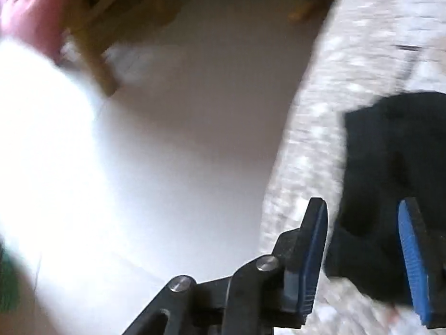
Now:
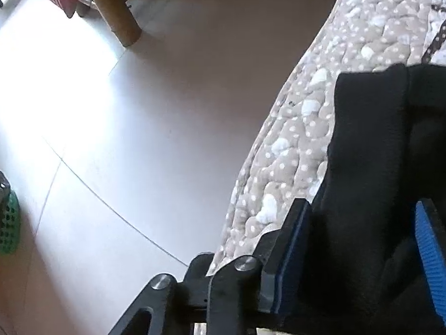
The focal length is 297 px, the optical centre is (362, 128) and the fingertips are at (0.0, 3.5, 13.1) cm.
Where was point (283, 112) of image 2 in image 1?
[296, 138]
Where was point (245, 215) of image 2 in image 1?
[281, 219]
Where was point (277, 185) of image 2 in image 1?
[308, 191]
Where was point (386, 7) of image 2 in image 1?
[363, 50]
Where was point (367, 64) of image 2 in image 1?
[359, 96]
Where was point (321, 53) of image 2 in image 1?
[316, 90]
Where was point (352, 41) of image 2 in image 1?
[341, 79]
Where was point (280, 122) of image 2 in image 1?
[296, 145]
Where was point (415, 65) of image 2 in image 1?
[398, 93]
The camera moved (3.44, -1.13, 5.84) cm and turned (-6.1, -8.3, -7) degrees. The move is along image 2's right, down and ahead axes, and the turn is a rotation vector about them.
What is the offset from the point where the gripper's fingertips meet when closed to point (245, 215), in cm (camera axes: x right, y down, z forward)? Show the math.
Match in image 1: (281, 219)
Lens distortion: large, but it has little effect on this depth
Corrected for the turn = (281, 219) rotated by (6.1, 8.3, 7) degrees = (319, 176)
Disparity in x = 319 - 245 = 74 px
Pixels from centre = 319 - 362 = -43 px
Depth = (focal length * move right - pixels from centre * move ahead) / disparity = (297 * 3.44 - (-43) * 5.84) / 74 = (1021.68 - (-251.12)) / 74 = 1272.8 / 74 = 17.2 cm
Right of the camera ≈ -7.5 cm
Down from the camera ≈ 5.5 cm
Offset = (right, down, depth) - fingertips = (-7.5, 5.5, 17.2) - (0.0, 3.5, 13.1) = (-7.5, 2.0, 4.1) cm
Would the fingertips close on that exact spot? no
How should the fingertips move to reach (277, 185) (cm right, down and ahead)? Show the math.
Match in image 1: (308, 191)
Lens distortion: small
Corrected for the turn = (308, 191) rotated by (6.1, 8.3, 7) degrees = (347, 154)
Disparity in x = 347 - 277 = 70 px
Pixels from centre = 347 - 362 = -15 px
Depth = (focal length * move right - pixels from centre * move ahead) / disparity = (297 * 3.44 - (-15) * 5.84) / 70 = (1021.68 - (-87.6)) / 70 = 1109.28 / 70 = 15.8 cm
Right of the camera ≈ -4.8 cm
Down from the camera ≈ 3.2 cm
Offset = (right, down, depth) - fingertips = (-4.8, 3.2, 15.8) - (0.0, 3.5, 13.1) = (-4.8, -0.3, 2.7) cm
Would the fingertips close on that exact spot? no
